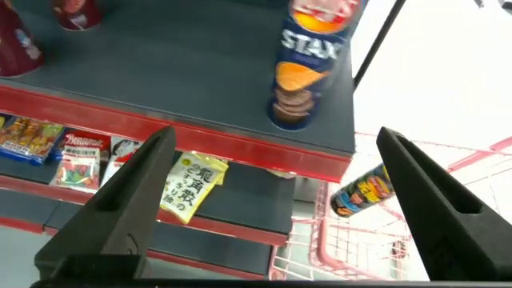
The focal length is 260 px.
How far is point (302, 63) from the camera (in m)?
0.244
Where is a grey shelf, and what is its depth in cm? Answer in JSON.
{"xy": [176, 64], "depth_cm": 38.3}
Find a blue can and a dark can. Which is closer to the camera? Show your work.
Blue can: pixel (309, 64), depth ≈ 24.1 cm
Dark can: pixel (364, 192), depth ≈ 53.3 cm
Compare the depths: 24.1 < 53.3
Answer: blue can
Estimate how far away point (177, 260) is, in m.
1.029
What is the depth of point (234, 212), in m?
0.706
